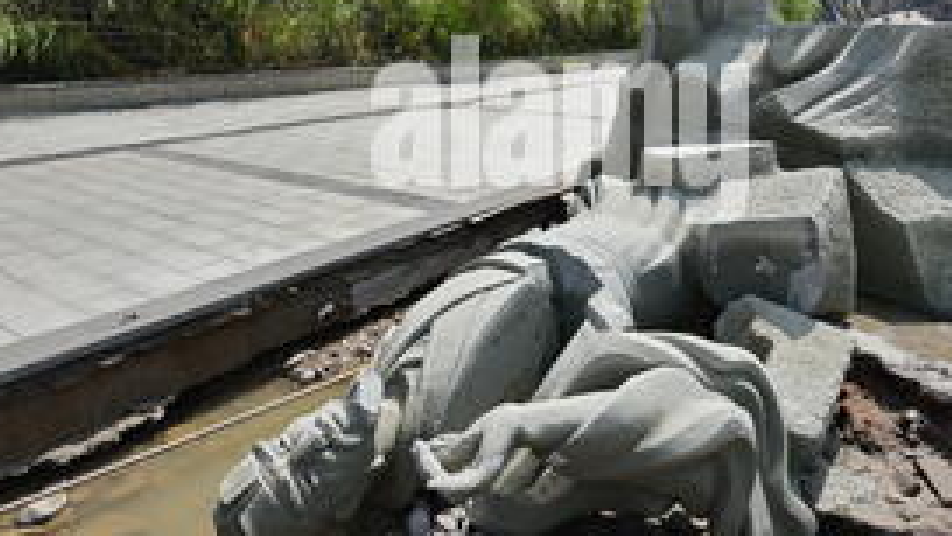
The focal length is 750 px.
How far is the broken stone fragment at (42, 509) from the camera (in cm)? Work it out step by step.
Opposite edges: (16, 522), (69, 499)
Physical span ≈ 16.6 cm
Apparent span = √((69 − 16)² + (522 − 499)²) = 58 px
Depth = focal length × physical span ÷ apparent span = 750 × 16.6 ÷ 58 = 214.7 cm
